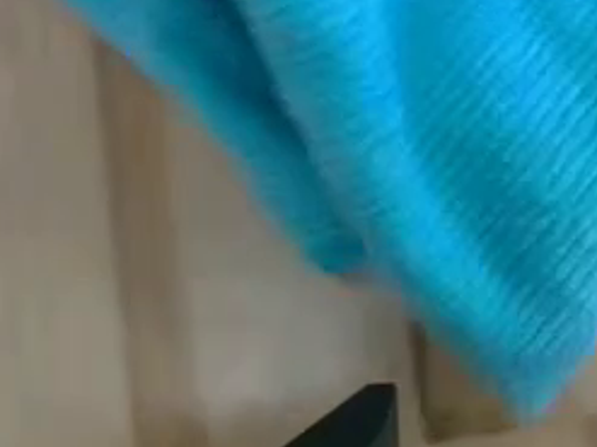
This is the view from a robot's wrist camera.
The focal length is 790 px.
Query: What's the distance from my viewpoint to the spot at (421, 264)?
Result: 0.100m
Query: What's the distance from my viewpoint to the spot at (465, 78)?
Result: 0.101m
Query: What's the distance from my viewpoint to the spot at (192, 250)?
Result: 0.128m
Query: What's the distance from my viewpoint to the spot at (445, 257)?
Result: 0.100m
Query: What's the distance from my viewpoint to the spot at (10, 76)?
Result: 0.137m
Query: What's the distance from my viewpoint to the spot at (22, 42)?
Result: 0.138m
